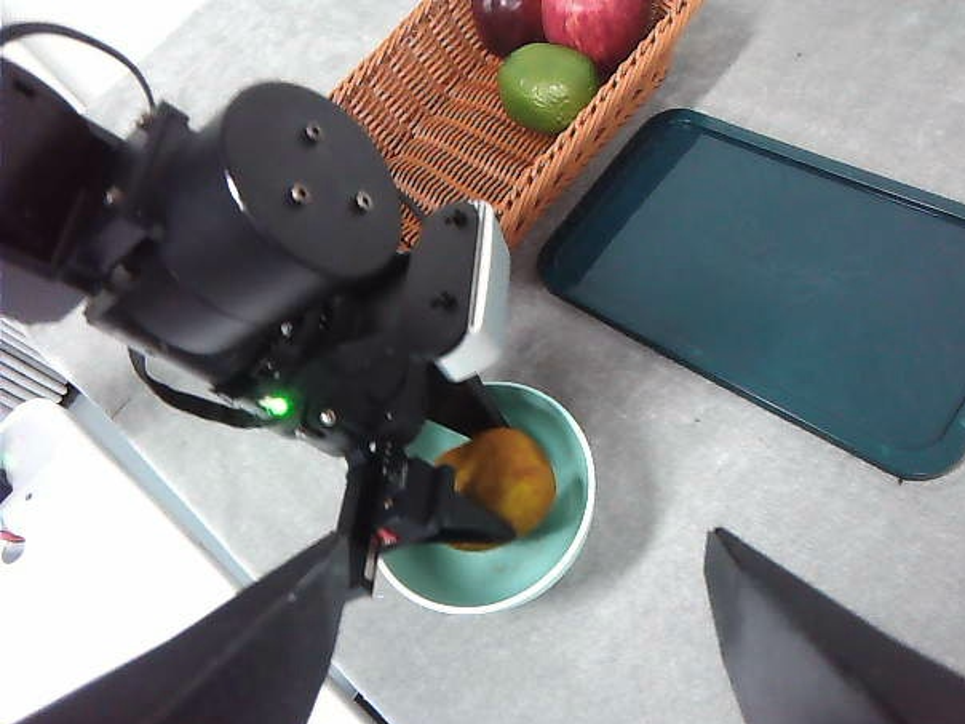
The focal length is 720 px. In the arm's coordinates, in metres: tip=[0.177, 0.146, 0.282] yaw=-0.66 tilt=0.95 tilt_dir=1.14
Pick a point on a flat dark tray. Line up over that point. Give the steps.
Flat dark tray: at (799, 288)
Where the gripper would land: (687, 722)
Error right in the image: about 0.090 m
Error up in the image: about 0.225 m
Image right, in the arm's axes = (cos(yaw), sin(yaw)) = (cos(-0.66), sin(-0.66)) = (0.790, -0.613)
Image up, in the arm's axes = (-sin(yaw), cos(yaw)) = (0.613, 0.790)
Move = error right * image right + error up * image up = 0.090 * (0.790, -0.613) + 0.225 * (0.613, 0.790) = (0.209, 0.123) m
Goal = tip + move = (0.177, 0.146) + (0.209, 0.123) = (0.386, 0.269) m
Distance to move = sqrt(0.209^2 + 0.123^2) = 0.243 m
Lined up already (within 0.02 m)? 0.243 >= 0.02, so no
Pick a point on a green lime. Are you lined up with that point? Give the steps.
Green lime: at (550, 85)
Where the gripper would land: (687, 722)
Error right in the image: about -0.039 m
Error up in the image: about 0.366 m
Image right, in the arm's axes = (cos(yaw), sin(yaw)) = (cos(-0.66), sin(-0.66)) = (0.790, -0.613)
Image up, in the arm's axes = (-sin(yaw), cos(yaw)) = (0.613, 0.790)
Move = error right * image right + error up * image up = -0.039 * (0.790, -0.613) + 0.366 * (0.613, 0.790) = (0.194, 0.313) m
Goal = tip + move = (0.177, 0.146) + (0.194, 0.313) = (0.371, 0.459) m
Distance to move = sqrt(0.194^2 + 0.313^2) = 0.368 m
Lined up (within 0.02 m)? 0.368 >= 0.02, so no
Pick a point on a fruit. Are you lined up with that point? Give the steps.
Fruit: at (496, 481)
Where the gripper would land: (687, 722)
Error right in the image: about -0.072 m
Error up in the image: about 0.099 m
Image right, in the arm's axes = (cos(yaw), sin(yaw)) = (cos(-0.66), sin(-0.66)) = (0.790, -0.613)
Image up, in the arm's axes = (-sin(yaw), cos(yaw)) = (0.613, 0.790)
Move = error right * image right + error up * image up = -0.072 * (0.790, -0.613) + 0.099 * (0.613, 0.790) = (0.004, 0.122) m
Goal = tip + move = (0.177, 0.146) + (0.004, 0.122) = (0.181, 0.268) m
Distance to move = sqrt(0.004^2 + 0.122^2) = 0.122 m
Lined up (within 0.02 m)? 0.122 >= 0.02, so no
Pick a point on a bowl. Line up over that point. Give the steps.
Bowl: at (569, 515)
Where the gripper would land: (687, 722)
Error right in the image: about -0.045 m
Error up in the image: about 0.092 m
Image right, in the arm's axes = (cos(yaw), sin(yaw)) = (cos(-0.66), sin(-0.66)) = (0.790, -0.613)
Image up, in the arm's axes = (-sin(yaw), cos(yaw)) = (0.613, 0.790)
Move = error right * image right + error up * image up = -0.045 * (0.790, -0.613) + 0.092 * (0.613, 0.790) = (0.021, 0.100) m
Goal = tip + move = (0.177, 0.146) + (0.021, 0.100) = (0.198, 0.246) m
Distance to move = sqrt(0.021^2 + 0.100^2) = 0.102 m
Lined up already (within 0.02 m)? 0.102 >= 0.02, so no
